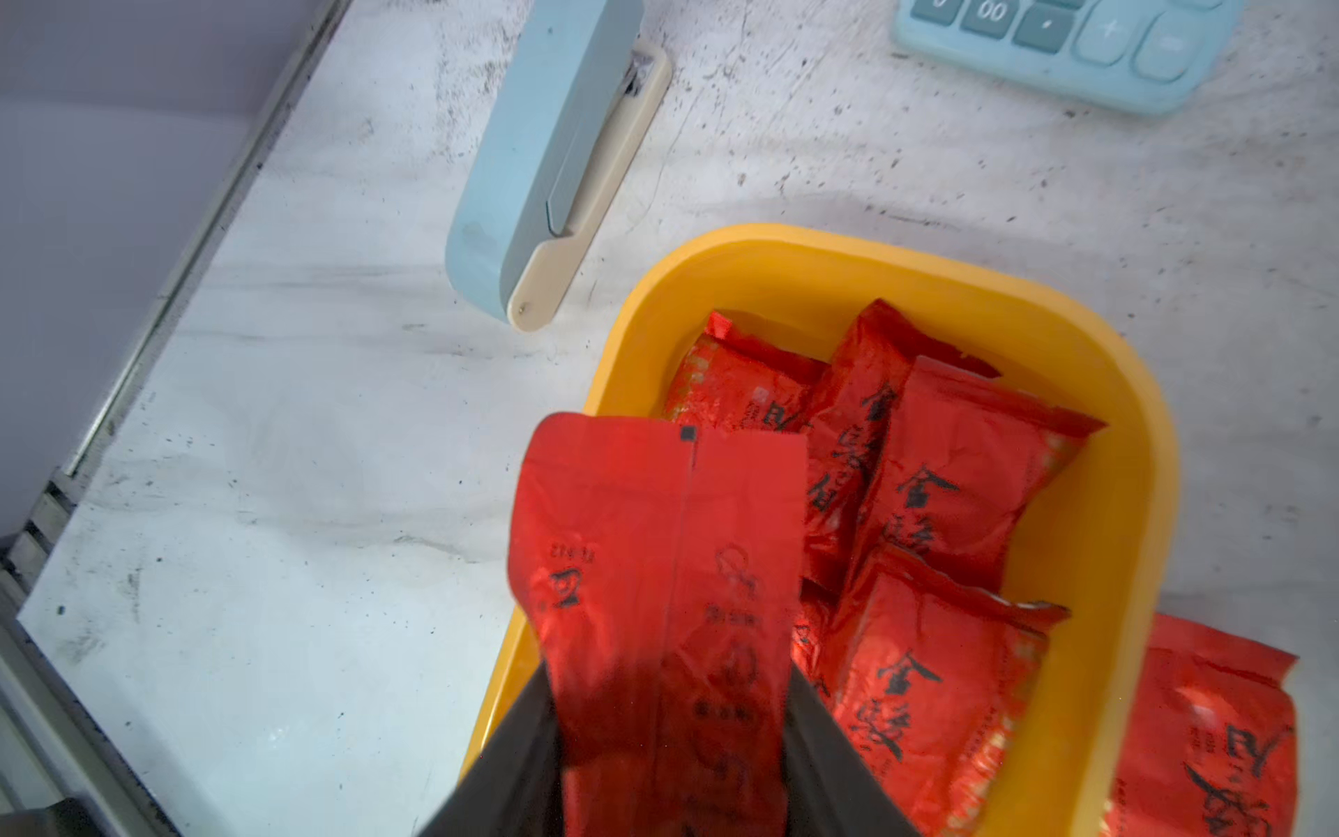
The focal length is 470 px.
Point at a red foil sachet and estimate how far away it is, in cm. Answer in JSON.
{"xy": [978, 446], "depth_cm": 14.6}
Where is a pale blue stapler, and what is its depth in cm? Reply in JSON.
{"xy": [588, 79], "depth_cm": 19.5}
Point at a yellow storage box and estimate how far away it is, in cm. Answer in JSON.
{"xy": [792, 280], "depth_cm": 17.3}
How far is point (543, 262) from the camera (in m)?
0.217
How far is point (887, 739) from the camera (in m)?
0.144
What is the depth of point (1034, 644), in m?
0.140
